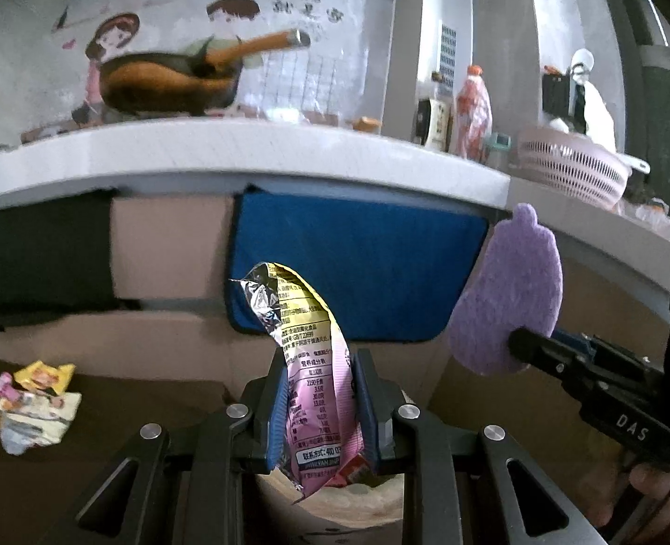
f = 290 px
The estimated depth of pixel (144, 100) from the camera is 34.5 centimeters.
The estimated depth of pixel (227, 145) from the camera is 24.8 centimeters.
The estimated depth of the crinkled pink-and-yellow snack wrapper at (316, 376) from the camera is 9.7 centimeters.
The estimated depth of pixel (505, 243) from the camera is 14.4 centimeters.
The estimated depth of pixel (515, 68) from the camera is 51.2 centimeters.
The estimated depth of pixel (344, 174) from the camera is 29.6 centimeters.
Measured from the camera, pixel (392, 159) is 30.4 centimeters away.
